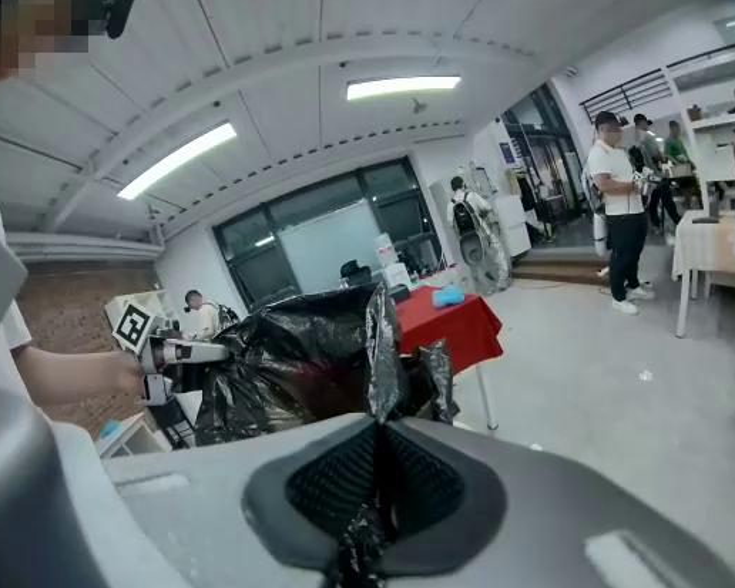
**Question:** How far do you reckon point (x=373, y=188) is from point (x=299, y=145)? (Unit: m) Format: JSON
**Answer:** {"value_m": 1.45}

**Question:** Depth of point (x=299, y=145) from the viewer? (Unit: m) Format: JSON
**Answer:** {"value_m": 2.75}

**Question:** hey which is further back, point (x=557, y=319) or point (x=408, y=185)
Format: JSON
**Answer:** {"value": "point (x=408, y=185)"}

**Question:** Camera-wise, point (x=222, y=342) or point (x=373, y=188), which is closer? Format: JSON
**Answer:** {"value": "point (x=222, y=342)"}

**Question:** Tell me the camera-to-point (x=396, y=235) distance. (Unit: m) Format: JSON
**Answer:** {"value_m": 3.87}

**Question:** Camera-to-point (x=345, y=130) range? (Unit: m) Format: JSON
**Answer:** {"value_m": 2.76}

